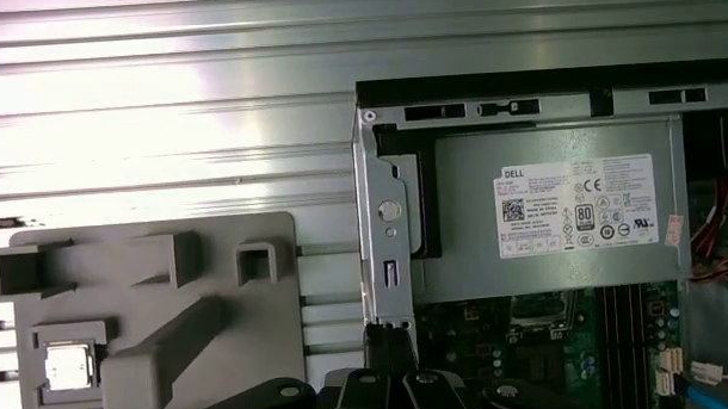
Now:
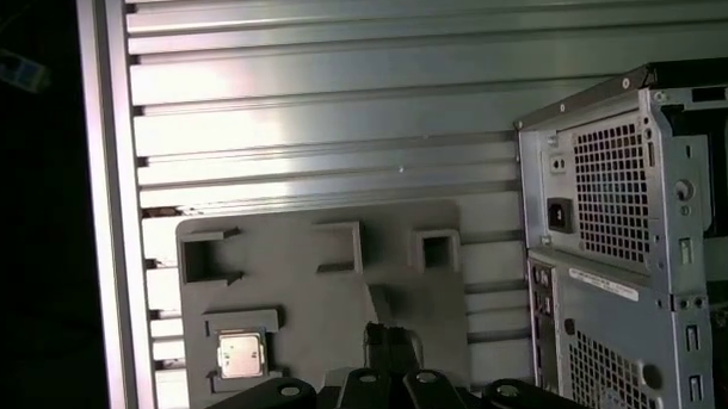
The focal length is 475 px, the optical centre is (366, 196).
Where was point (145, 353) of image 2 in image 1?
out of view
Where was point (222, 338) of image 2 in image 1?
[50, 349]
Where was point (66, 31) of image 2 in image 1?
hidden
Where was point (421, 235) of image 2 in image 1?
[237, 248]
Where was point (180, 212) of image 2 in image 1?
[21, 224]
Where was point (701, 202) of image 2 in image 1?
[408, 223]
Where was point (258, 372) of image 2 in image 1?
[86, 384]
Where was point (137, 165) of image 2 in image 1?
out of view
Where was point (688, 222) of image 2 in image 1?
[393, 244]
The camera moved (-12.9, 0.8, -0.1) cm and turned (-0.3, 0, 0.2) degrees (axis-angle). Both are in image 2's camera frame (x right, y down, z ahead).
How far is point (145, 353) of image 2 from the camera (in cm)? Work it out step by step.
Match in image 1: out of view, so can't triangulate
Estimated depth ≈ 36.8 cm
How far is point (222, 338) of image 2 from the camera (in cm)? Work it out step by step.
Match in image 1: (50, 349)
Lens distortion: small
Corrected for the turn = (50, 349) rotated by (0.3, 0, -0.2) degrees = (51, 347)
Parallax in x = 51 − 222 = -171 px
Pixels from centre = 51 − 366 = -315 px
Depth = (focal length × move right − pixels from centre × move ahead) / parallax = (475 × (-12.9) − (-315) × (-0.1)) / (-171) = (-6127.5 − 31.5) / (-171) = -6159 / (-171) = 36.0 cm
